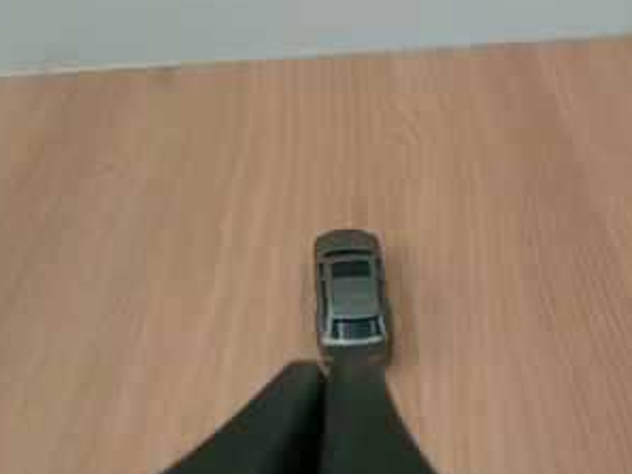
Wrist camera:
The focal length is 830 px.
At what distance from the camera does the car at (350, 296) appear?
A. 0.29 m
B. 0.19 m
-> A
What's the straight distance from the spot at pixel (407, 300) over to the spot at pixel (507, 73)?
A. 0.31 m
B. 0.18 m
-> B
which one is more distant the spot at pixel (473, 205) or the spot at pixel (507, 73)
A. the spot at pixel (473, 205)
B. the spot at pixel (507, 73)
-> B
Depth reading at the spot at pixel (94, 1)?
A. 1.01 m
B. 0.21 m
C. 2.20 m
D. 0.46 m
-> D
Depth estimate for the spot at pixel (141, 234), please.
A. 0.52 m
B. 0.36 m
-> B
What's the z-distance of the spot at pixel (456, 379) from the camera?
A. 0.28 m
B. 0.14 m
-> A
